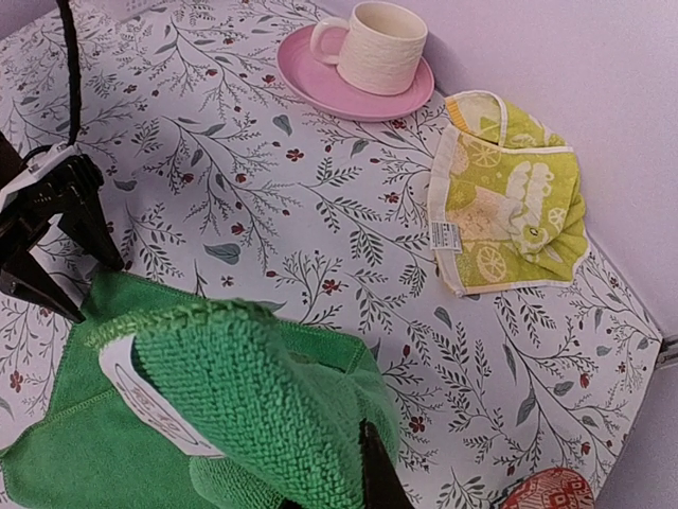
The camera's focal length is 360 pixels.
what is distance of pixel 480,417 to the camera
roughly 27.9 cm

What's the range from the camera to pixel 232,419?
roughly 6.1 cm

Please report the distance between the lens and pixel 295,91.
roughly 35.9 cm

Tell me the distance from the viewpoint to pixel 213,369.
roughly 6.0 cm

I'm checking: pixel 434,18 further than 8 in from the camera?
yes

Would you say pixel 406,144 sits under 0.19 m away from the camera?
no

